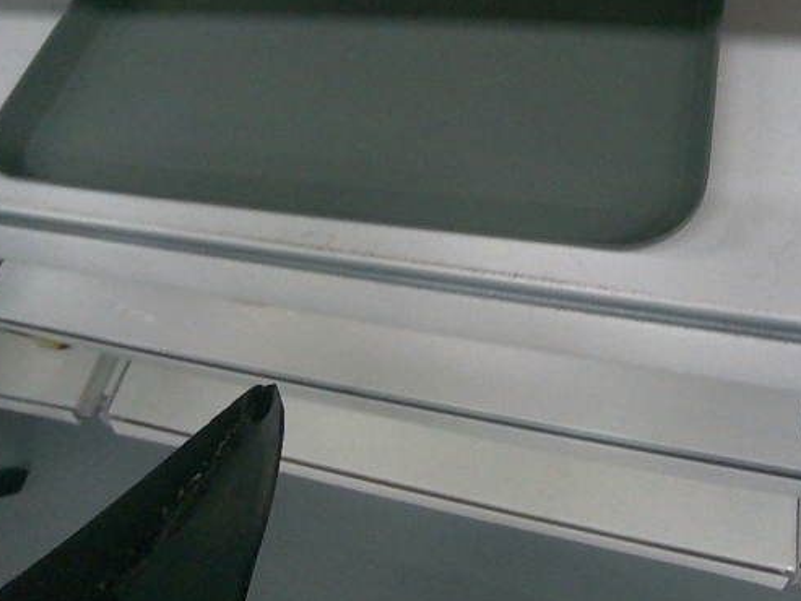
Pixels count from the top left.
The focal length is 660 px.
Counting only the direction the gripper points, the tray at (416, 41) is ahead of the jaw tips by 257 millimetres.
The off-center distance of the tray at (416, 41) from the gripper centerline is 46 millimetres left.
